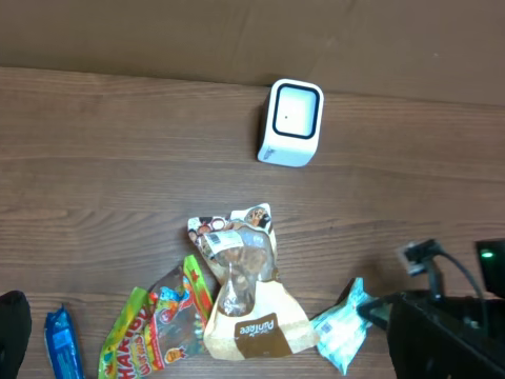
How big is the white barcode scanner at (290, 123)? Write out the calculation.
Real size ≈ 13.9 cm
Edges: (285, 165), (297, 81)
Apparent size = √((297 - 285)² + (165 - 81)²) = 85 px
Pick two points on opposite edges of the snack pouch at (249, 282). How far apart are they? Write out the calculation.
Real size ≈ 20.8 cm
Edges: (235, 210), (263, 355)
Apparent size = √((263 - 235)² + (355 - 210)²) = 148 px
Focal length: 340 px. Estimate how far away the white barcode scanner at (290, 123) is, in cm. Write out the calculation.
Distance = focal length · real size / apparent size = 340 · 13.9 / 85 = 55.6 cm
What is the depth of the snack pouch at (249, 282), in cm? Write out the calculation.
Distance = focal length · real size / apparent size = 340 · 20.8 / 148 = 47.8 cm
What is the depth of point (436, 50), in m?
0.57
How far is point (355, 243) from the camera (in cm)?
57.5
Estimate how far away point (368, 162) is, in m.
0.63
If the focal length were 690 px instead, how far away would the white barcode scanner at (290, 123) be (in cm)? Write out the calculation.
Distance = focal length · real size / apparent size = 690 · 13.9 / 85 = 112.8 cm
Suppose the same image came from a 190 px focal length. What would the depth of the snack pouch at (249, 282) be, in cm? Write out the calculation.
Distance = focal length · real size / apparent size = 190 · 20.8 / 148 = 26.7 cm
